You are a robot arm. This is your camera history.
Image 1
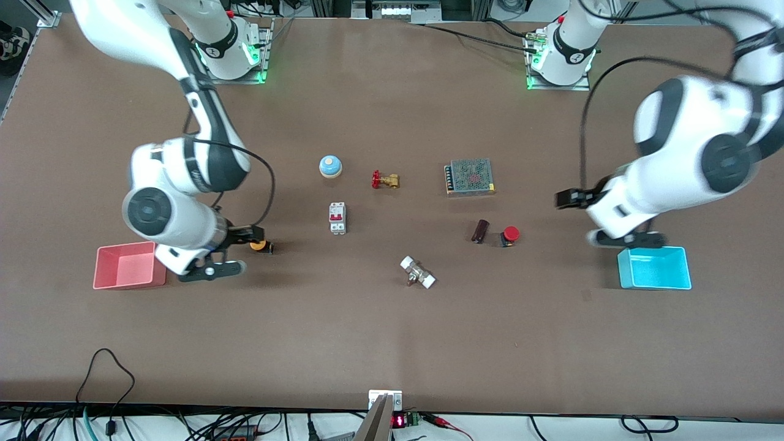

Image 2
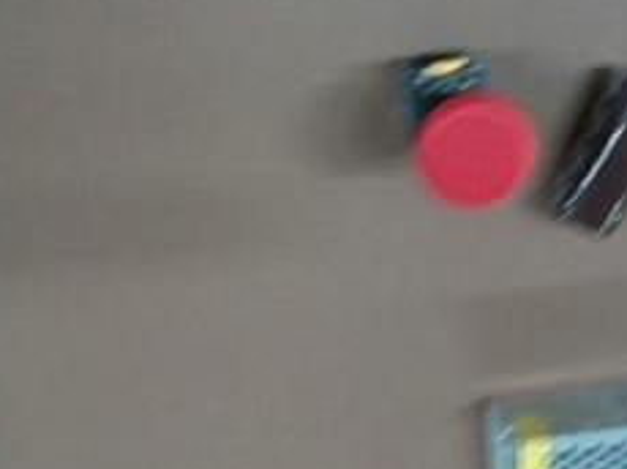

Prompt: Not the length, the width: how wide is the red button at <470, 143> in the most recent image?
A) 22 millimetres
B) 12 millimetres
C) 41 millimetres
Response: C

